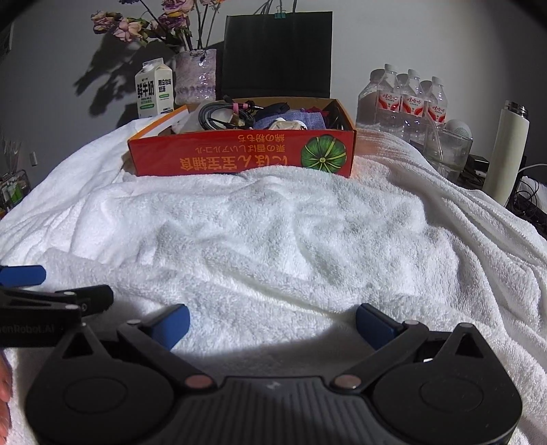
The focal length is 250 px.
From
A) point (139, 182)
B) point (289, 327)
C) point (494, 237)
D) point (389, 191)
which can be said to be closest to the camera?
point (289, 327)

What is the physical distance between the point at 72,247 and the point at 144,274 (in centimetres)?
11.7

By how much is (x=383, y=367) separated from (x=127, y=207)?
10.60 inches

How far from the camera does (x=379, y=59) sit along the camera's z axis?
18.66 inches

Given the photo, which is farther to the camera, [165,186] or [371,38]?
[371,38]

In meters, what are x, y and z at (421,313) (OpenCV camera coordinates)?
(0.089, 0.041, 0.133)

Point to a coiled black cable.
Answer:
(219, 116)

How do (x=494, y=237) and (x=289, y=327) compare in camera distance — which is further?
(x=494, y=237)

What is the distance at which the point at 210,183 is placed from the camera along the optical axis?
32.8cm

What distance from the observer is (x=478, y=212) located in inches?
7.99

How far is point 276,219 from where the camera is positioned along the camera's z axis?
218mm

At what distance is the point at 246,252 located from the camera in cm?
18.8

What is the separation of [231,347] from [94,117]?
109.5 cm

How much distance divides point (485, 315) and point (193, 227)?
0.254 metres

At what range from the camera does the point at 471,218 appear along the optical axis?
20.7 centimetres

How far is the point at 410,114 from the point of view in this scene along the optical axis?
500 millimetres

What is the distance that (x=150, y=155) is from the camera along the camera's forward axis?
13.12 inches

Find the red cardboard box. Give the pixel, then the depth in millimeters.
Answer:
(239, 156), 324 millimeters

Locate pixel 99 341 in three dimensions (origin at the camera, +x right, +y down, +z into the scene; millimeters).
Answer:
(-59, 32, 66)
